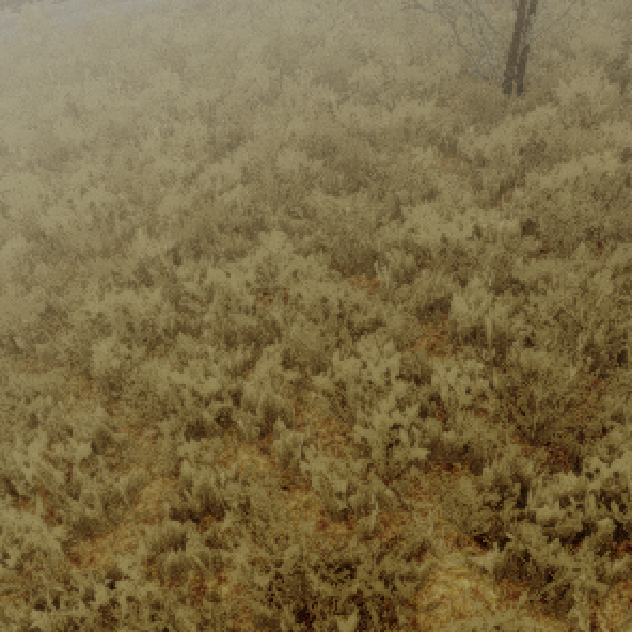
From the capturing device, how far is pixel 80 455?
4459mm

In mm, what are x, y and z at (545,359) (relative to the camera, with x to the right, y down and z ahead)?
(1352, 309, 4469)

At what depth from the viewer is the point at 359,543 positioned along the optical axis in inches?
151

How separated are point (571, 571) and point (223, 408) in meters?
2.54

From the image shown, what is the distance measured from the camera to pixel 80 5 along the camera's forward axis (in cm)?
1606

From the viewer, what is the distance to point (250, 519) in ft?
13.9

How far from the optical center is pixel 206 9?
600 inches

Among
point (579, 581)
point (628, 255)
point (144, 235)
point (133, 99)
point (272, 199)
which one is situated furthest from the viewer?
point (133, 99)

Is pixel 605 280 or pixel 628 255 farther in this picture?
pixel 628 255

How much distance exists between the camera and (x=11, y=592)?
3981 mm

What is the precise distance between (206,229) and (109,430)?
299cm

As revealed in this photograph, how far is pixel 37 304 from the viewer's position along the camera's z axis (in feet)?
20.1

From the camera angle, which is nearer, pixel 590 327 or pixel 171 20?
pixel 590 327

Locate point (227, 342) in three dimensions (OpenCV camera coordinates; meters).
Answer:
(-0.80, 0.26, 6.01)

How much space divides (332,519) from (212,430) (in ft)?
3.91

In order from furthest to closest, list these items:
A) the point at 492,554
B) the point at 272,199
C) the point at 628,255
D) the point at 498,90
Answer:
the point at 498,90 → the point at 272,199 → the point at 628,255 → the point at 492,554

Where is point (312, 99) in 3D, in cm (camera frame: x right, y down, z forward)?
(-15, -284, 999)

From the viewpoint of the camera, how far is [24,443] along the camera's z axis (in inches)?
189

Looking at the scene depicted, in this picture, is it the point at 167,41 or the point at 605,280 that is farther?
the point at 167,41

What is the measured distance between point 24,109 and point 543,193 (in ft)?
27.1

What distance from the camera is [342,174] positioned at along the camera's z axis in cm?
785

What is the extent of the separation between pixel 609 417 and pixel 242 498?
8.09 ft

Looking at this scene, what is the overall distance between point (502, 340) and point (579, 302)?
1.94 ft
